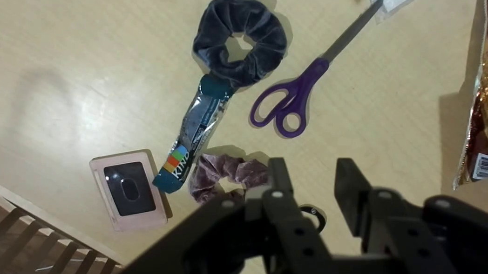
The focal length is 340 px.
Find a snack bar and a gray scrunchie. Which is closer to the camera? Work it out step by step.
Snack bar: at (197, 123), depth ≈ 41.8 cm
Gray scrunchie: at (270, 41), depth ≈ 37.9 cm
Depths: 37.9 < 41.8
Answer: gray scrunchie
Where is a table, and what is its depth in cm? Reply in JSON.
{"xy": [137, 88], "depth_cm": 41.4}
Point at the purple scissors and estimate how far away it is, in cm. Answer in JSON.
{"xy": [315, 72], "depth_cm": 39.8}
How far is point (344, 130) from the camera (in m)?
0.444
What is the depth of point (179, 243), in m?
0.099
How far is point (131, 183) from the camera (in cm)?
45.6
